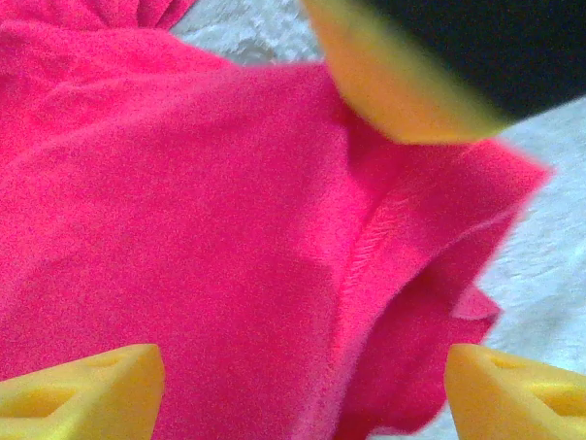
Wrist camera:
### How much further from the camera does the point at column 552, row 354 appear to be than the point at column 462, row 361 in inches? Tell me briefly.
Approximately 3.6 inches.

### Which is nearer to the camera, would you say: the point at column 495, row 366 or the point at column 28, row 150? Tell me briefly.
The point at column 495, row 366 is closest.

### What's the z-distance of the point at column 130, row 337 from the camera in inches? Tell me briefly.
The point at column 130, row 337 sits about 6.5 inches away.

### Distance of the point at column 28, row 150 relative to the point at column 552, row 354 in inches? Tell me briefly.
That's roughly 11.5 inches.

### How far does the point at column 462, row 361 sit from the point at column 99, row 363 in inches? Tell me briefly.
Straight line: 3.1 inches.

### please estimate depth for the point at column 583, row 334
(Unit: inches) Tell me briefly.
7.0 inches, roughly.

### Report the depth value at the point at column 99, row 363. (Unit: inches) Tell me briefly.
3.1 inches from the camera.

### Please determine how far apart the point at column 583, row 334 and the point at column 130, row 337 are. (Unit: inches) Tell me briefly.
Best guess: 8.3 inches.

